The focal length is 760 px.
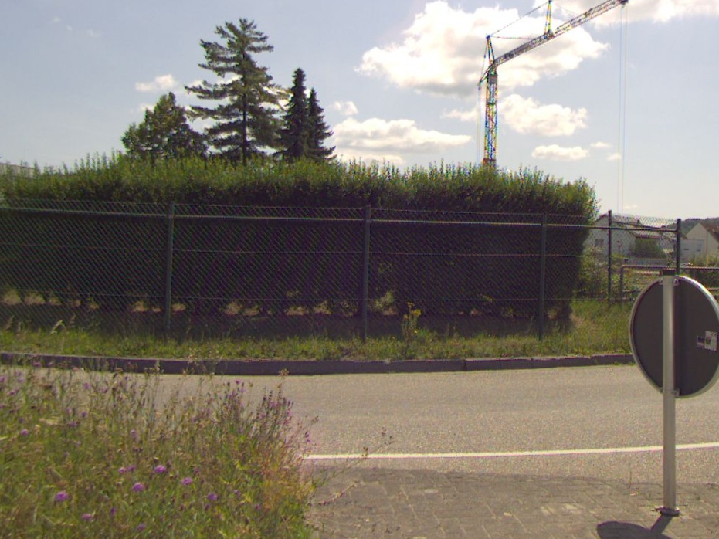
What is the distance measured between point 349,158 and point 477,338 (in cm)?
359

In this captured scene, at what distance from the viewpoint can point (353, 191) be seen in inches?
488

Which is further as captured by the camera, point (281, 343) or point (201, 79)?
point (201, 79)

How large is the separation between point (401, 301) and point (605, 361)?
3.83 meters

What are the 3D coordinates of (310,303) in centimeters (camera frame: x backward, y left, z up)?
(-1303, 82, -54)

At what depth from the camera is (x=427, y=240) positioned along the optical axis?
12969 mm

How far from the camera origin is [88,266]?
1287 cm

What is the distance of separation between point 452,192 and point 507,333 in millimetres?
2613

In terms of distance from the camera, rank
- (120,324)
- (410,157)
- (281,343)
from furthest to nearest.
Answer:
(410,157)
(120,324)
(281,343)

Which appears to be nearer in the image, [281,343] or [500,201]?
[281,343]

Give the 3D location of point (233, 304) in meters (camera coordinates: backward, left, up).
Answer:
(-12.97, 2.12, -0.56)

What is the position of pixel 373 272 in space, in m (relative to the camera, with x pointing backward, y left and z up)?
(-12.93, -0.25, -0.05)

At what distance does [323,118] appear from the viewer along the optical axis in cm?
6042

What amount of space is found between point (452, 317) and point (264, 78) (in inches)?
2007

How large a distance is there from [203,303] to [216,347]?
2478 millimetres

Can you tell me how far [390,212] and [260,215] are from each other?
237 centimetres

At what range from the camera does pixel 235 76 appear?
5582 cm

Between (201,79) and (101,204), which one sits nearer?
(101,204)

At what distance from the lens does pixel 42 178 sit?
1283 centimetres

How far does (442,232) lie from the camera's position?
1294 centimetres

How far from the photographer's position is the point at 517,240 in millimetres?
13636

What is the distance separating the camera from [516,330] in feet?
39.7

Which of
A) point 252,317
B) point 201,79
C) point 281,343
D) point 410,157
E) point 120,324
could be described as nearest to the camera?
point 281,343
